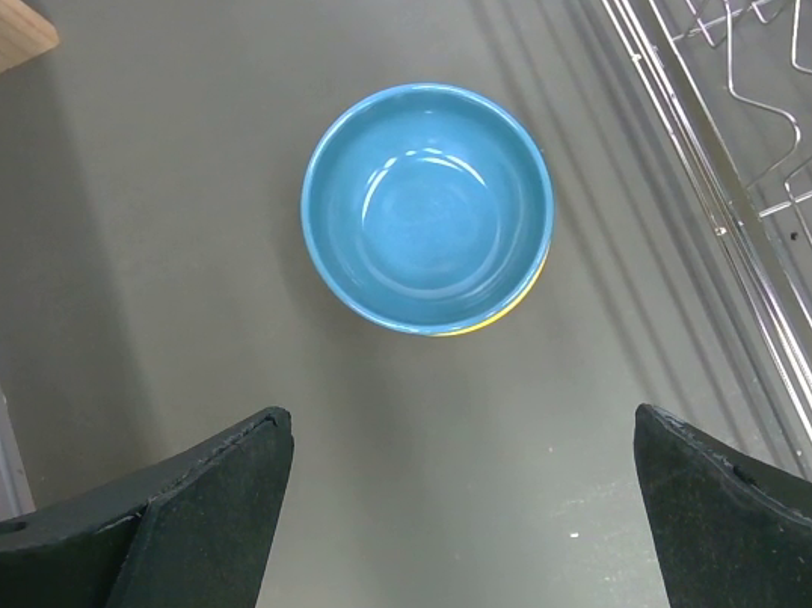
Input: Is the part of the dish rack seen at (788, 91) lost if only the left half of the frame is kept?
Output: Yes.
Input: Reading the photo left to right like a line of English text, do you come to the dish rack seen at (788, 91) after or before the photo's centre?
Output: After.
